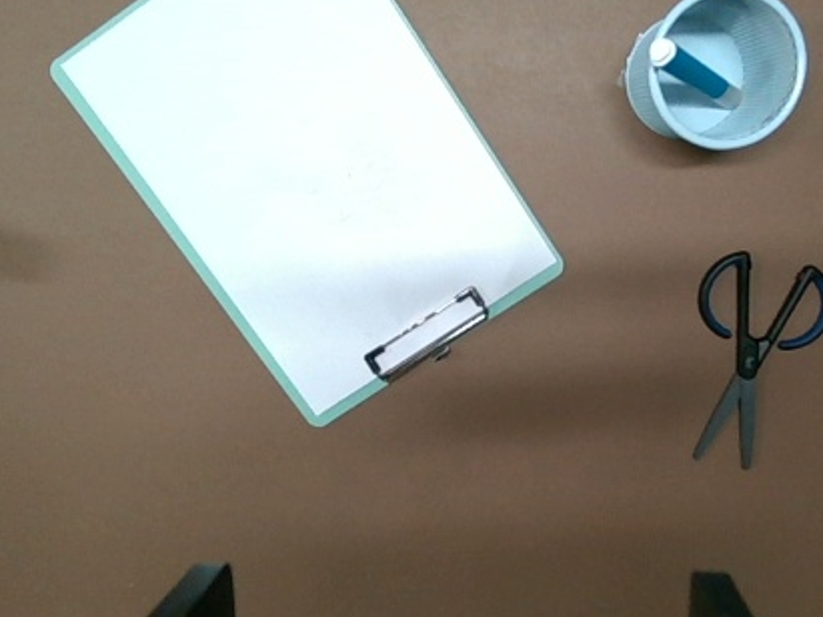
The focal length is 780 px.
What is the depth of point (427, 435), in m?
0.58
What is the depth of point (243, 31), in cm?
52.0
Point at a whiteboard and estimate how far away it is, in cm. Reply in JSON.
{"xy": [263, 95], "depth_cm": 52.8}
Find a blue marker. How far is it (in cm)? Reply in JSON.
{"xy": [667, 55], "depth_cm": 41.4}
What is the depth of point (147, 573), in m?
0.60
